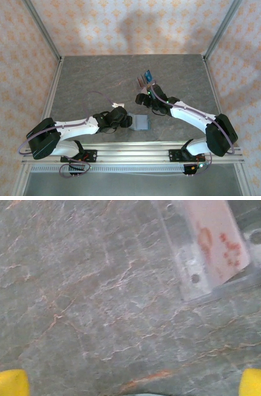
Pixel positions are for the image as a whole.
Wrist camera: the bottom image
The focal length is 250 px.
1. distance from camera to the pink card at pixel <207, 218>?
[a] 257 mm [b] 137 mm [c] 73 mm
b
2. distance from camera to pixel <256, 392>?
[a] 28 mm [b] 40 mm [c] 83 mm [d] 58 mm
c
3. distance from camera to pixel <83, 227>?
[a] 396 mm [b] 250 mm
b
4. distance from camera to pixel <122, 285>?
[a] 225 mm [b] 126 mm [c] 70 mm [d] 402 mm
a
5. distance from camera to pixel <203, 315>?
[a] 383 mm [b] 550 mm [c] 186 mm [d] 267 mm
c
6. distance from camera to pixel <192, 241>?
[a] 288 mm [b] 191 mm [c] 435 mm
b
